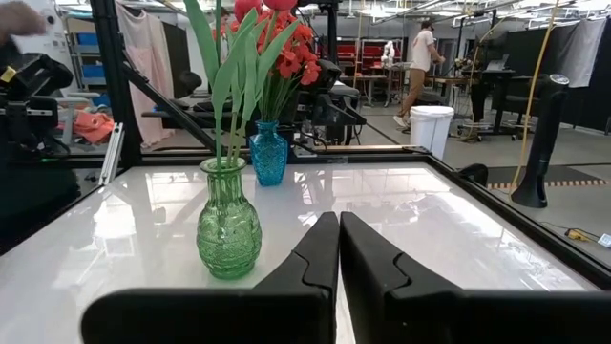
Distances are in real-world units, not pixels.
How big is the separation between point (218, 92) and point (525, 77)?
5.379 m

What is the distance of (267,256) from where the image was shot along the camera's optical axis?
15.90 inches

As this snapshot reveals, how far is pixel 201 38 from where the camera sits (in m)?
0.251

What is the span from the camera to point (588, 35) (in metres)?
4.519

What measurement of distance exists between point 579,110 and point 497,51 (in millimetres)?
2088

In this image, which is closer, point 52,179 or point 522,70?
point 52,179

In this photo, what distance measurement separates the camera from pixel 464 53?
16.684 feet

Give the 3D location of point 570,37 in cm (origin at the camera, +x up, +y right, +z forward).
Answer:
(204.8, 386.0, 455.8)

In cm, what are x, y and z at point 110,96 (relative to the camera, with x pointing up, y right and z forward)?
(17.2, -43.8, 67.3)

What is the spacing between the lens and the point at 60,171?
71.9 cm

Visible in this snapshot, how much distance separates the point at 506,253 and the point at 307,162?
1.560 ft

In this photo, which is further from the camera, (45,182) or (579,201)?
(579,201)

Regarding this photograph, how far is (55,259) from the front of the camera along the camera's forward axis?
396mm

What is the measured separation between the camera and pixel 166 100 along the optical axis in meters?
0.695

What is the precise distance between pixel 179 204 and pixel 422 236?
16.27 inches

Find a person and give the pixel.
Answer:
(419, 53)

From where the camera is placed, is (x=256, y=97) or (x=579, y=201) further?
(x=579, y=201)

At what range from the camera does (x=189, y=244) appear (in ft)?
1.411
